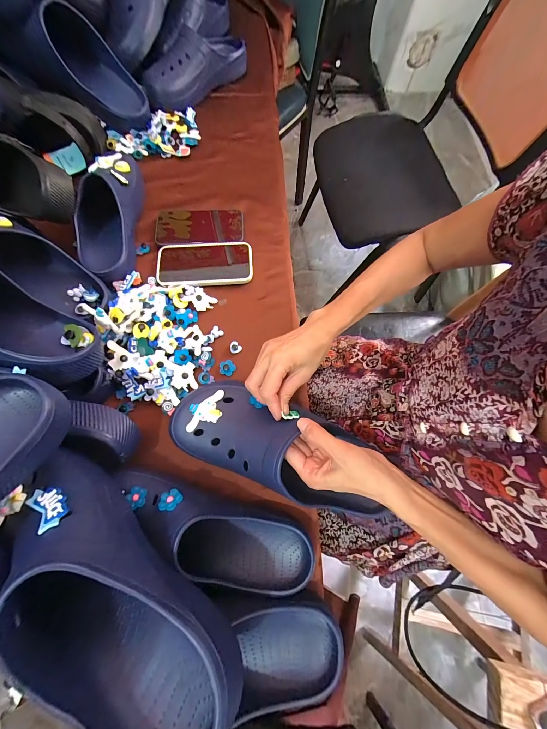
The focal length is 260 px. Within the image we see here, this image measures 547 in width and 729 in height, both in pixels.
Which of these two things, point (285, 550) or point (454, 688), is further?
point (454, 688)

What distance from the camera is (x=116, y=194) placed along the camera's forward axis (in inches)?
17.28

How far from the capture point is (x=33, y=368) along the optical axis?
11.77 inches

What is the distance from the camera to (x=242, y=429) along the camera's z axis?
0.323 metres

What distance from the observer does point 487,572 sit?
0.858 feet

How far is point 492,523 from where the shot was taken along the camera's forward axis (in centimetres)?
22.6

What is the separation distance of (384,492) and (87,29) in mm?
928

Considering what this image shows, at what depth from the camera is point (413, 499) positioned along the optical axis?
266mm

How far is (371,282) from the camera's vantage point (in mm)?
360

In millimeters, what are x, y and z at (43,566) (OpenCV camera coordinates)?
(-163, 143, 185)

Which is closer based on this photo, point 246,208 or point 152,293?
point 152,293

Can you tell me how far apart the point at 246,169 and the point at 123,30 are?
47.8 centimetres

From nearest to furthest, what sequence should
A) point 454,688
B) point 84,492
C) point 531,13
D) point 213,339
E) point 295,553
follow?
point 84,492 → point 295,553 → point 213,339 → point 531,13 → point 454,688

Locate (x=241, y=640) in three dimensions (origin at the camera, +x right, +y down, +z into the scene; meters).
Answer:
(-0.037, 0.317, 0.299)

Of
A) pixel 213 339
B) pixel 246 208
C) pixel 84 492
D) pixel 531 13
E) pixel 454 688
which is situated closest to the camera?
pixel 84 492

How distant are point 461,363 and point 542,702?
594mm

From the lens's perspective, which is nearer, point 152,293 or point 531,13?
point 152,293

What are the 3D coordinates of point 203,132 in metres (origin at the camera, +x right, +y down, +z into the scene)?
(-0.157, -0.517, 0.583)

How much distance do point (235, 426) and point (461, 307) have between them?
0.627 meters

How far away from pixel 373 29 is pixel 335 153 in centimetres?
117.9

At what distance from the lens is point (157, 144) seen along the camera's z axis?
56.6 cm

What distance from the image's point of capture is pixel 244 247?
0.490 meters

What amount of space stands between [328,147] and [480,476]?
112.2cm
